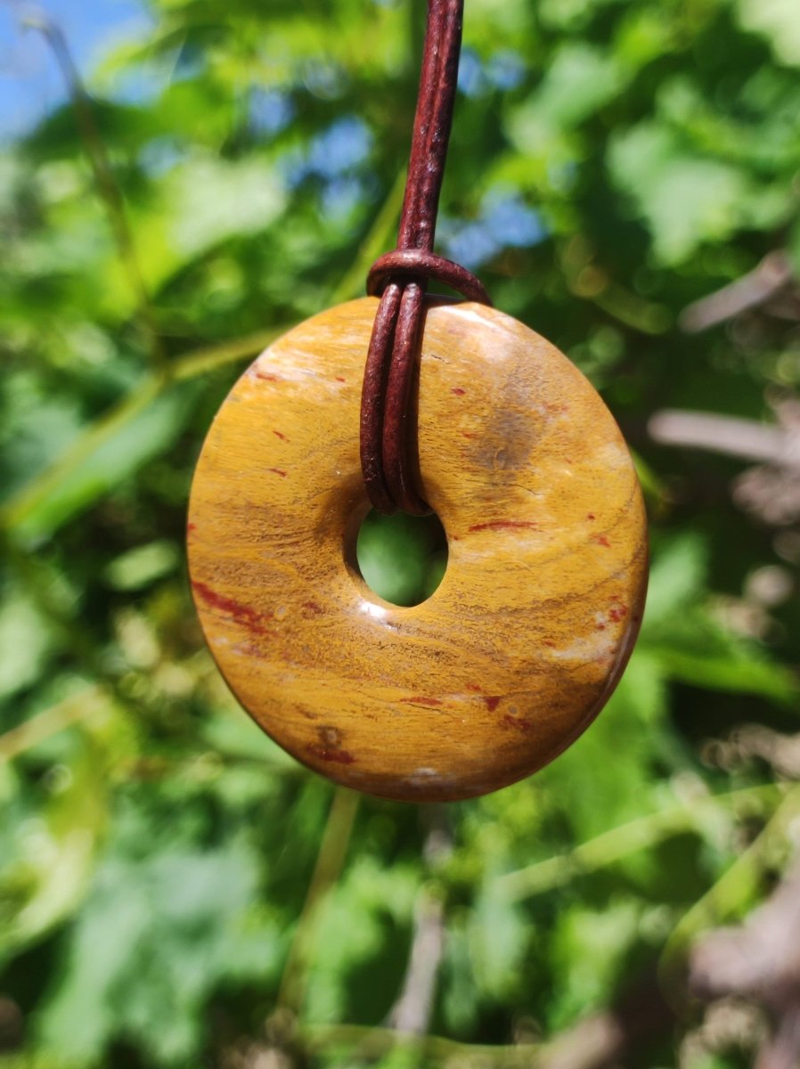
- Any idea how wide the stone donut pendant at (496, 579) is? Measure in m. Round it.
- 0.04 meters or so.
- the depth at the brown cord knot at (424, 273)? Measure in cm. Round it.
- Somewhere near 10 centimeters.
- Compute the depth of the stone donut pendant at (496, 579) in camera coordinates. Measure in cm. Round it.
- About 10 centimeters.
